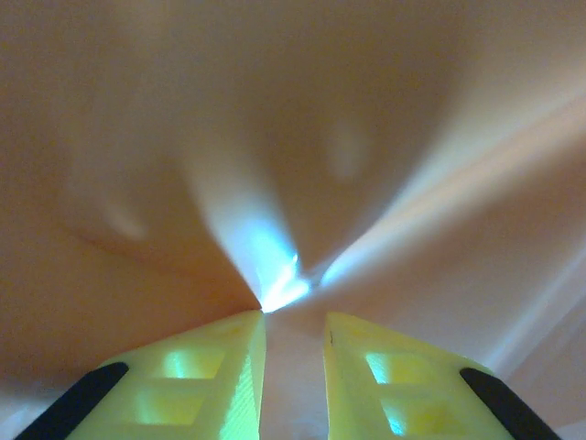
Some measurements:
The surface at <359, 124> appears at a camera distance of 7.6 cm.
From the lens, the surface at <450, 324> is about 11.5 cm away.
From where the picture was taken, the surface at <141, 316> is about 7.9 cm away.
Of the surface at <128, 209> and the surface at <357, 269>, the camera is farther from the surface at <357, 269>.
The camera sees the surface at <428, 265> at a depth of 10.0 cm.
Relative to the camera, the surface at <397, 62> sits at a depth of 7.3 cm.
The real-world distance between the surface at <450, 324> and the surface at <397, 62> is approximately 8.4 cm.
